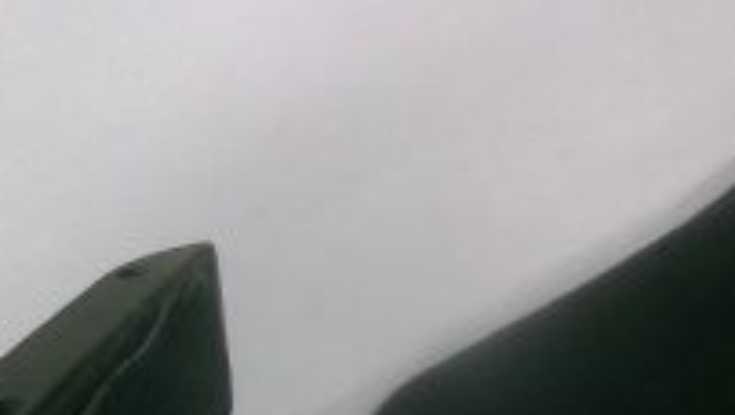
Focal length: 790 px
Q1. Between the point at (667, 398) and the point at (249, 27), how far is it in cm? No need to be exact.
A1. The distance is about 13 cm.

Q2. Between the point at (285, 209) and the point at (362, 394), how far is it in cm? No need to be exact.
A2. The distance is about 4 cm.

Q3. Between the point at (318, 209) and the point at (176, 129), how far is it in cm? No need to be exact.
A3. The distance is about 4 cm.

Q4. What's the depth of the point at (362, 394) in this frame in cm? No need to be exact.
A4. Maybe 14 cm.

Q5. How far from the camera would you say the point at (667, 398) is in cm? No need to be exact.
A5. Its depth is about 11 cm.

